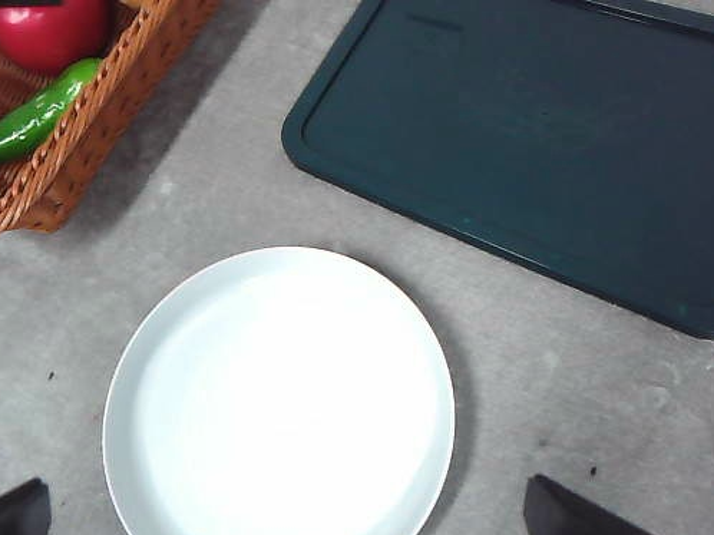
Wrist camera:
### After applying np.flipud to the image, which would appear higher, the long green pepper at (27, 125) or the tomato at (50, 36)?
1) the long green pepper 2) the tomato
1)

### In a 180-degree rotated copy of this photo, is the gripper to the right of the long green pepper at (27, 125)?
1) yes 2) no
2)

